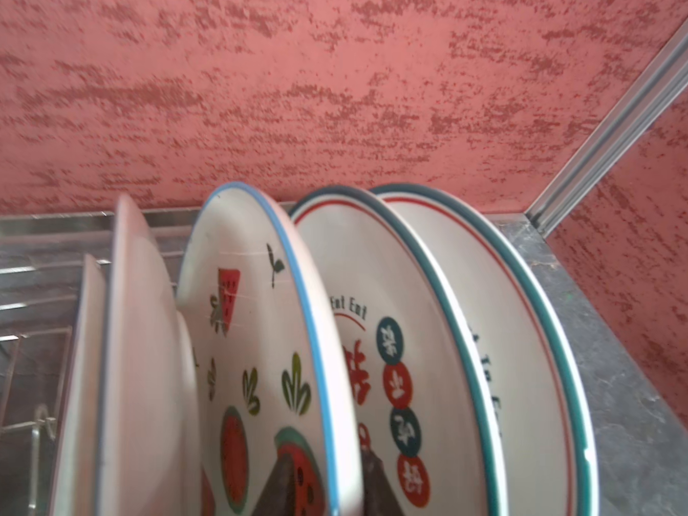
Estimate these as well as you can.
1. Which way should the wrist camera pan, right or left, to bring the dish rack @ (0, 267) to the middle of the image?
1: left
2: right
1
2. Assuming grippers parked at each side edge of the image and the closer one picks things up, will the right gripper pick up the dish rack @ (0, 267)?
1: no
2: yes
1
